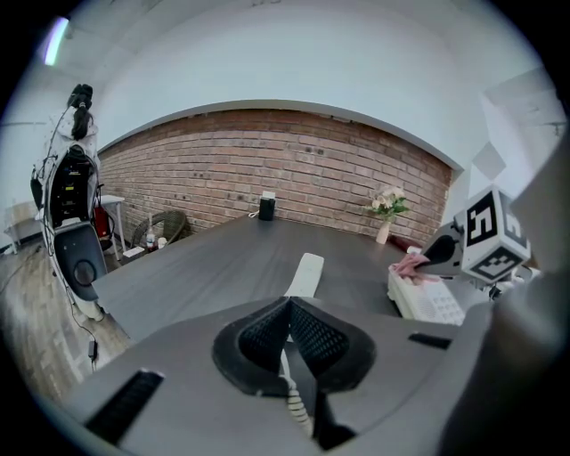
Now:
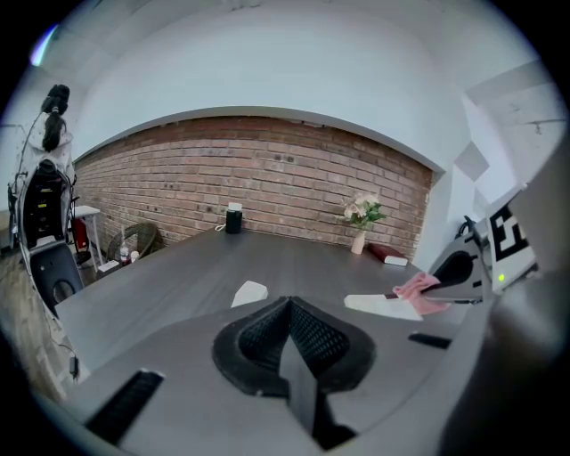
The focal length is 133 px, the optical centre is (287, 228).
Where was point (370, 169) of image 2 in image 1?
[394, 164]
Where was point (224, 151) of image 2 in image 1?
[256, 143]
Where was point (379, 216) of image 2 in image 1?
[403, 209]
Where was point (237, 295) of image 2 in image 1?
[301, 262]
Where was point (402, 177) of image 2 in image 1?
[423, 173]
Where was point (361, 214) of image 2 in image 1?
[387, 205]
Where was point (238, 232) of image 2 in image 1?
[270, 220]
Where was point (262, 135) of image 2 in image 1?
[293, 128]
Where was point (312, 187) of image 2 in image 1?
[340, 179]
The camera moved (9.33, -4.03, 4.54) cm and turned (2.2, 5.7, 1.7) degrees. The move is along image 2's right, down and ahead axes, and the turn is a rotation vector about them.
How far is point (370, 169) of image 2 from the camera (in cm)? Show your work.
Same point in image 1: (394, 164)
Lens distortion: too large to triangulate
Depth ≈ 70.4 cm
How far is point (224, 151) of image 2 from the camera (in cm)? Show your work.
Same point in image 1: (256, 143)
Lens distortion: too large to triangulate
Depth ≈ 70.3 cm
